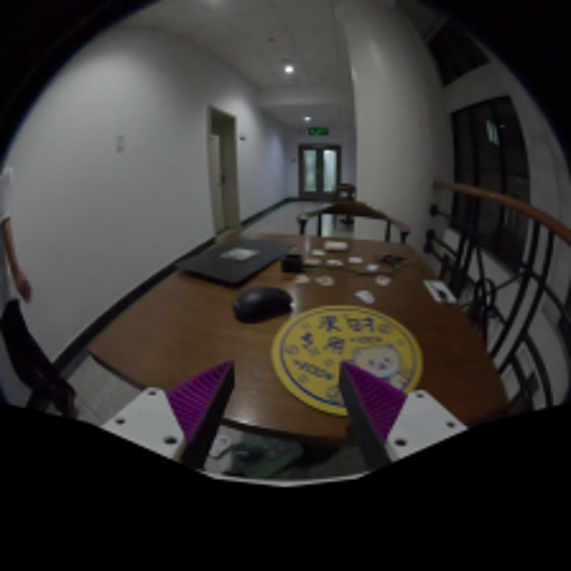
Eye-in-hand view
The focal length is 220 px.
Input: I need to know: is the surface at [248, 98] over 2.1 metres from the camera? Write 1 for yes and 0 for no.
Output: 1
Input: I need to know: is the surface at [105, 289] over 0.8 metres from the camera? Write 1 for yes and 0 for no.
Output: 1
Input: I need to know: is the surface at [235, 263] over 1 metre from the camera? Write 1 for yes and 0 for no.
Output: 0
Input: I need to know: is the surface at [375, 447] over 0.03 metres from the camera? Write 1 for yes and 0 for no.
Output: 1
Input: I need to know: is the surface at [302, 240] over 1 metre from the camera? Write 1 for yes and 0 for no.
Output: 0
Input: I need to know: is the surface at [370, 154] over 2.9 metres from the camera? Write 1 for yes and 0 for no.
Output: 0
